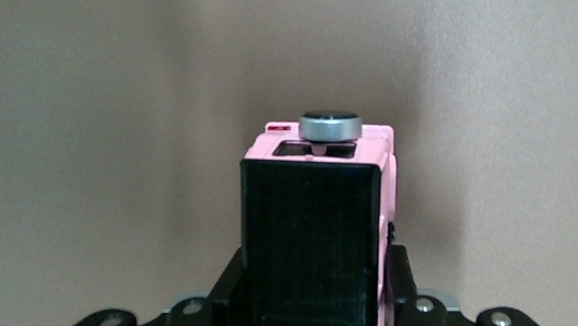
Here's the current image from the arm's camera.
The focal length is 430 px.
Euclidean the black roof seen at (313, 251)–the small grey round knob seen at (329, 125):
0.037 metres
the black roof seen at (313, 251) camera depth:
0.122 metres
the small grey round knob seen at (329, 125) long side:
0.019 metres
